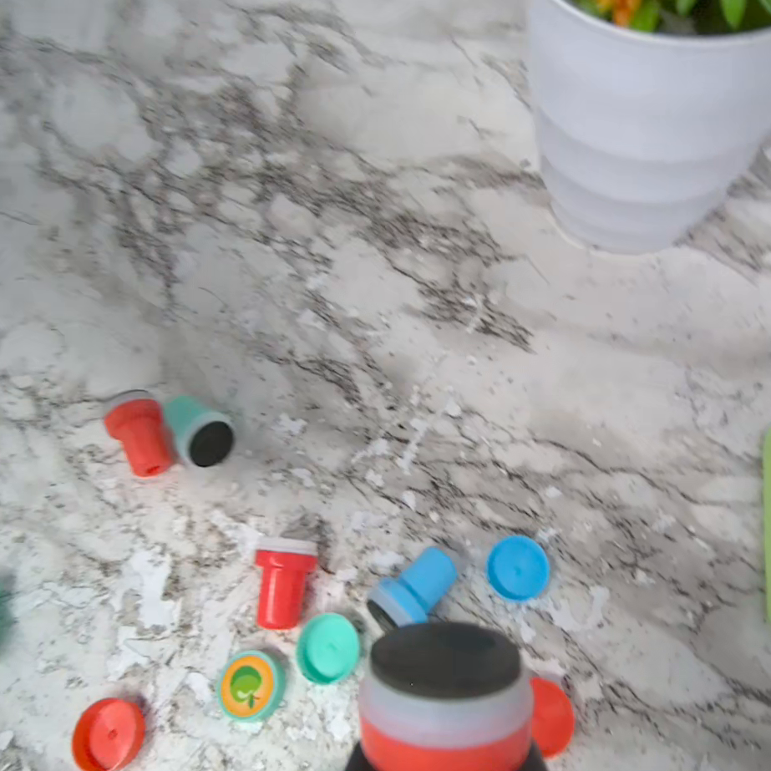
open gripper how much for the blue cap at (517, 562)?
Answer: Probably around 1.0 inches.
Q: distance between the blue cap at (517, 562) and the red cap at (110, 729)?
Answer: Around 7.2 inches.
